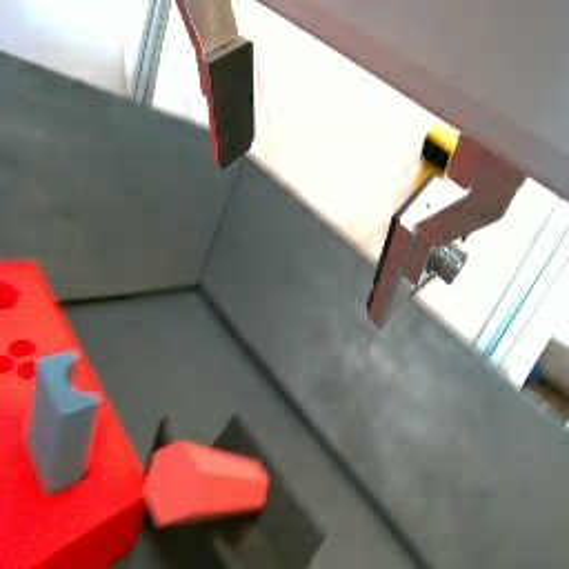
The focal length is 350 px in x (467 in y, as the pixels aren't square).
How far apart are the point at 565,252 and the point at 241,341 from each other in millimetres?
444

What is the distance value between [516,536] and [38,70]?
2.156 ft

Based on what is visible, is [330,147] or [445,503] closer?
[445,503]

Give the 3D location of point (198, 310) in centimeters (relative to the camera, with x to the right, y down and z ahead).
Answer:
(-11.8, 2.6, 52.0)

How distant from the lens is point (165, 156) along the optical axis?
20.54 inches

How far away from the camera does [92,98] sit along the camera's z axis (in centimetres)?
44.0

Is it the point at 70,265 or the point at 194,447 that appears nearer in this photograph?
the point at 194,447

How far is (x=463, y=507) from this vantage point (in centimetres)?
38.5

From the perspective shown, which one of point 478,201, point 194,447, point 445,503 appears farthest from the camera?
point 445,503

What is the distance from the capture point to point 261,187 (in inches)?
24.30

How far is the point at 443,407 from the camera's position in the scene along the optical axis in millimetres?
431

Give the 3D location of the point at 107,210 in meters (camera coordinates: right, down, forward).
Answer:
(-0.217, -0.074, 0.442)

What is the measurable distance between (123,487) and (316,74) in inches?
23.82

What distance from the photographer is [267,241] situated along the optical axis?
56.8cm

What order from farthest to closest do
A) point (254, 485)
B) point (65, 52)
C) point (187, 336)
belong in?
point (65, 52) > point (187, 336) > point (254, 485)

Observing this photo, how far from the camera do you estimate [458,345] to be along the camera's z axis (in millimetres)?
462

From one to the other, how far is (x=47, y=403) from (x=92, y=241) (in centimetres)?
25.9

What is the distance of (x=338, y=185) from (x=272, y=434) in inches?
14.75

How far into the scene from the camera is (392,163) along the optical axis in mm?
587

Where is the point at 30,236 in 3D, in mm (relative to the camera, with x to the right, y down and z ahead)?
(-267, -41, 371)

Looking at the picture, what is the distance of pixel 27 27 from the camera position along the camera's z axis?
78.5cm

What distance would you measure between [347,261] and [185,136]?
29.7 cm

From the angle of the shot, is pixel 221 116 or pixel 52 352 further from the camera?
pixel 52 352
